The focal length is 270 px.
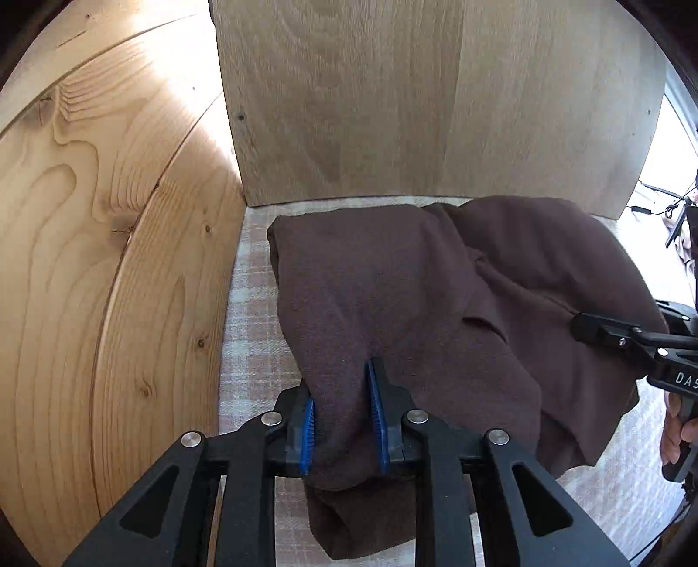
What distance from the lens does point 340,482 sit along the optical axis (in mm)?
80

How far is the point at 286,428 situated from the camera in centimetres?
6.9

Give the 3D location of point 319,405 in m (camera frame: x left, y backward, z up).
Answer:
(0.009, -0.087, -0.040)

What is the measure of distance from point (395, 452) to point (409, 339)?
64 mm

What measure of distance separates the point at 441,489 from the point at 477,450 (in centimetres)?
1.9

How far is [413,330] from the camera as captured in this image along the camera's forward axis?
0.119 metres

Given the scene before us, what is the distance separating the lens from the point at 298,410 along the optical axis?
78 millimetres

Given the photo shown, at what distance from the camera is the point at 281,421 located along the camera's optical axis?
70mm

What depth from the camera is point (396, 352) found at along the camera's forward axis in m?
0.115

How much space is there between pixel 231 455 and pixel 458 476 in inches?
2.12

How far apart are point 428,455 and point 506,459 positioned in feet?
0.069

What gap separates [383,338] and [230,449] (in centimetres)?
7.8

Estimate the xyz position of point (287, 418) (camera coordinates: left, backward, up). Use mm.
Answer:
(17, -72, -38)

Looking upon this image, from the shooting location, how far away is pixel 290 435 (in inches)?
2.61

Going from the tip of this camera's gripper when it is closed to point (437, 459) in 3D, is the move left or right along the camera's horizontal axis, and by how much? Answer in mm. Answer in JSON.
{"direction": "right", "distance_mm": 22}

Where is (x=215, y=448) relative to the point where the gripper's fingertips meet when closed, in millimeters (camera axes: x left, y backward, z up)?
(35, 72, -9)

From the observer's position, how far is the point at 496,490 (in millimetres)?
41

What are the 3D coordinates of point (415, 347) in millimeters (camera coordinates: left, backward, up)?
(-32, -116, -25)

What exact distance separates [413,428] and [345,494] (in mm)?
56

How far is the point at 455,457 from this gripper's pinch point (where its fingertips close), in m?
0.085

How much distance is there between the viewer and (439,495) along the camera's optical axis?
0.041 metres
